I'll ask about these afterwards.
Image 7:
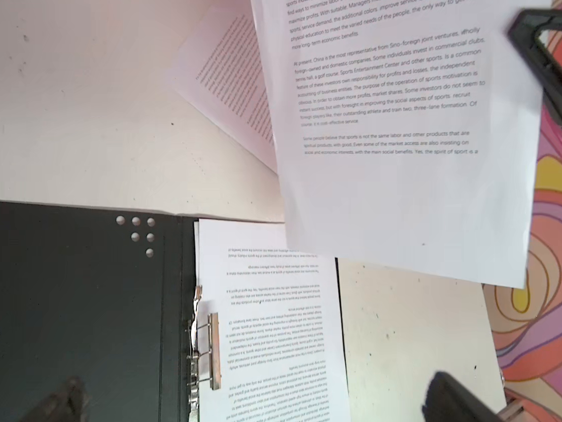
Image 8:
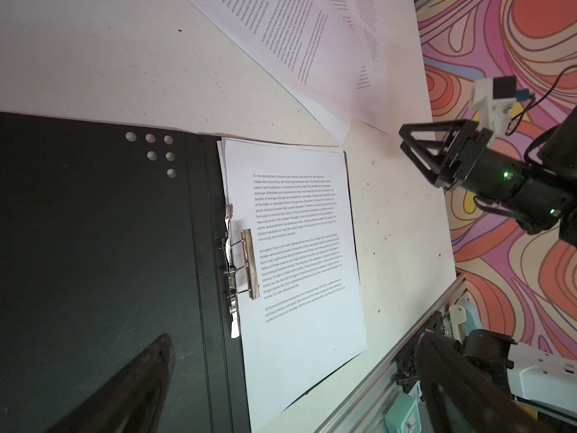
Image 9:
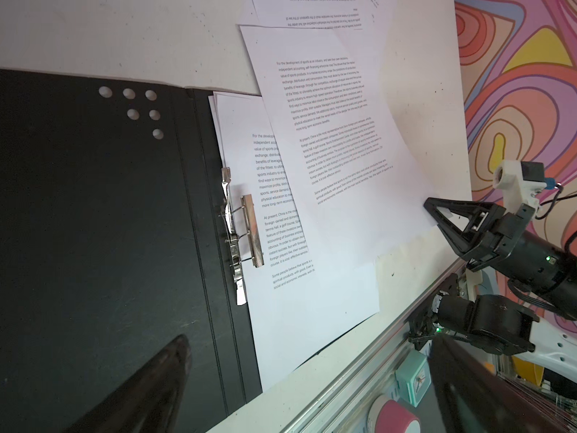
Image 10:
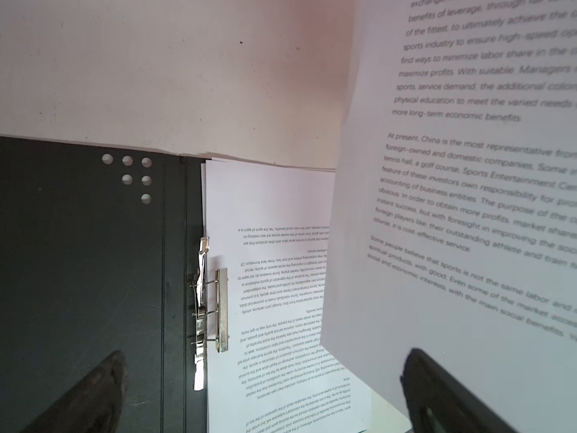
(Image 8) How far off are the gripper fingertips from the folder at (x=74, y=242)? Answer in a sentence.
The folder at (x=74, y=242) is 19.4 cm away.
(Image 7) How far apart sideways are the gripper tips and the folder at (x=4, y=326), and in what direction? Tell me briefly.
20.3 cm left or so.
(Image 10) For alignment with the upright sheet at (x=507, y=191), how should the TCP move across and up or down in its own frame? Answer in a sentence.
Correction is 12.1 cm right and 3.5 cm up.
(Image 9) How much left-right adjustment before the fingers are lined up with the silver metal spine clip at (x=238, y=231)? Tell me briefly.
Estimate: 7.0 cm left.
